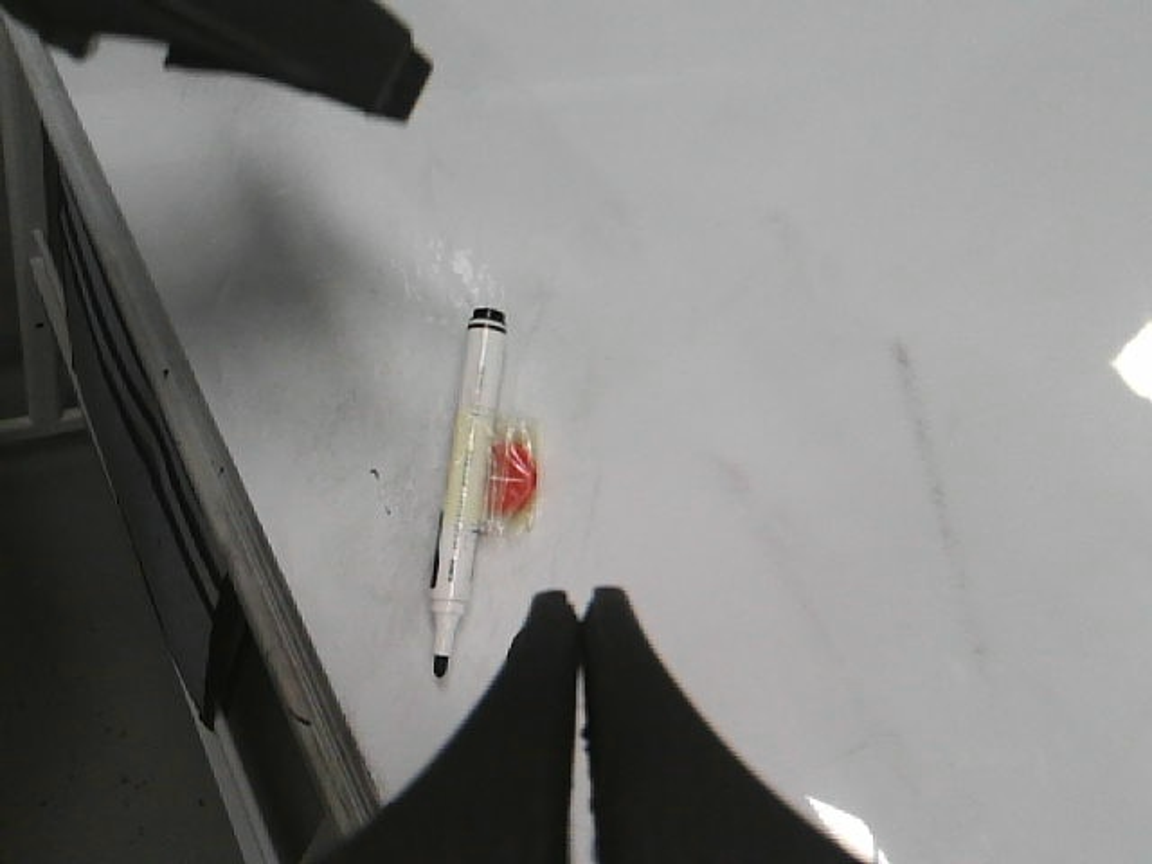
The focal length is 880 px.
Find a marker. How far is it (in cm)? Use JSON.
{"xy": [461, 521], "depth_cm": 34.8}
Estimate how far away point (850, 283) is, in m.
0.323
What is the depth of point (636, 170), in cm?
36.8
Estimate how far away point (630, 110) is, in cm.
37.7
